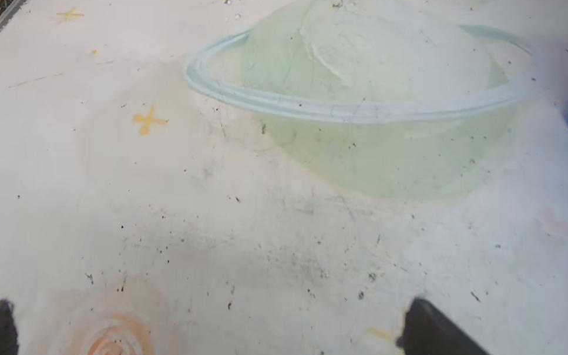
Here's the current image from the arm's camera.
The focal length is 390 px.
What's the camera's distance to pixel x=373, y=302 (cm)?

Roughly 22.4 cm.

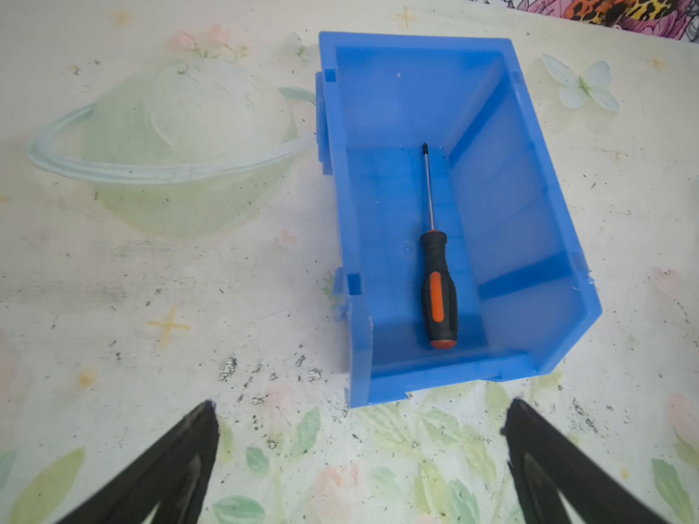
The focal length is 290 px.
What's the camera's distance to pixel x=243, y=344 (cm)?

Roughly 25.3 cm.

